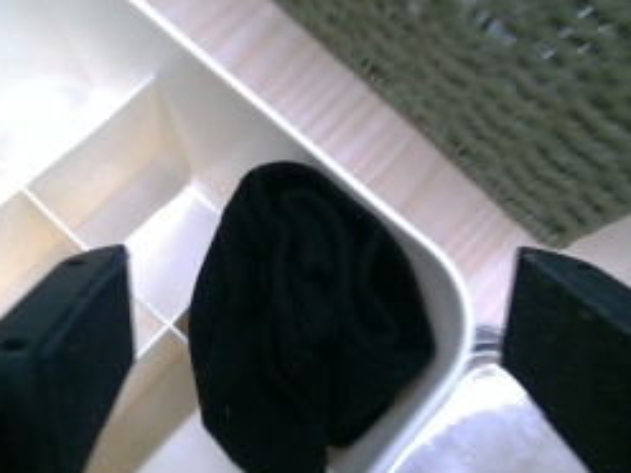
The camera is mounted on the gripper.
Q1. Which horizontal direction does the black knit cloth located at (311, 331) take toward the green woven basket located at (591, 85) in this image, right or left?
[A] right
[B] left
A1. A

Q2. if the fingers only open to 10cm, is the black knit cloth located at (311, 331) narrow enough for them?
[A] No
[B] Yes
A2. B

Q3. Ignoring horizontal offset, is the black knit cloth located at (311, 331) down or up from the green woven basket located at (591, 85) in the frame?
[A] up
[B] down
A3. B

